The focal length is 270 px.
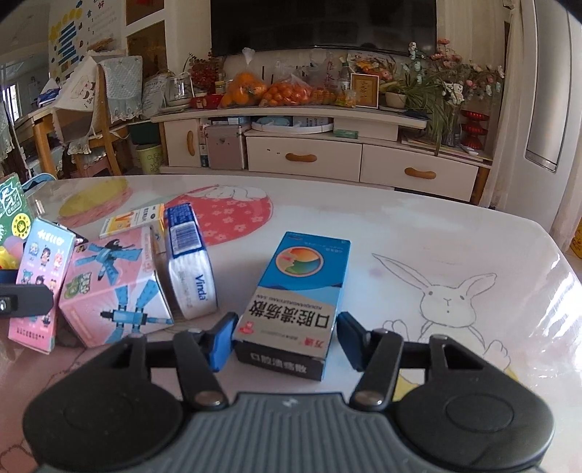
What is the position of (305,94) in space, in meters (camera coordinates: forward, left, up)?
(1.003, -0.064, 0.677)

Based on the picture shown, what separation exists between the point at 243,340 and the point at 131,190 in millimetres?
348

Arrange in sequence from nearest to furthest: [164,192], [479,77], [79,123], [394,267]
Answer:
1. [394,267]
2. [164,192]
3. [479,77]
4. [79,123]

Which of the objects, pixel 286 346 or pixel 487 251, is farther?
pixel 487 251

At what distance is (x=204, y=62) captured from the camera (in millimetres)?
1195

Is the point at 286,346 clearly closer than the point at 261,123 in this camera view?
Yes

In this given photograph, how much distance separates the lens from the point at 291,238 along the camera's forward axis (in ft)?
0.609

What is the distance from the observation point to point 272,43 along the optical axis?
1046 millimetres

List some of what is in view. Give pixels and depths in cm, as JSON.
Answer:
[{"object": "blue plane", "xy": [116, 287], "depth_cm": 12.8}, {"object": "table", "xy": [418, 233], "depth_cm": 24.1}, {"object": "blue medicine box", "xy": [302, 287], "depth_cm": 15.1}, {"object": "Vinda tissue pack", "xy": [187, 255], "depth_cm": 14.2}]

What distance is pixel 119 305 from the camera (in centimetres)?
13.2

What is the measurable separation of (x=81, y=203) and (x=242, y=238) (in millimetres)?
321

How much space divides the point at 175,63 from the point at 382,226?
67.73 inches

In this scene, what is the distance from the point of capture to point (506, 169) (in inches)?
32.15

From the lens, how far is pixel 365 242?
23.2cm

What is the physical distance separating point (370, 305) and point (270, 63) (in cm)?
142.2

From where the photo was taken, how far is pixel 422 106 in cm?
95.1

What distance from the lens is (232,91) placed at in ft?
3.356

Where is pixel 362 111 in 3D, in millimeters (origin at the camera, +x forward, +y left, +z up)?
(957, -293, 576)
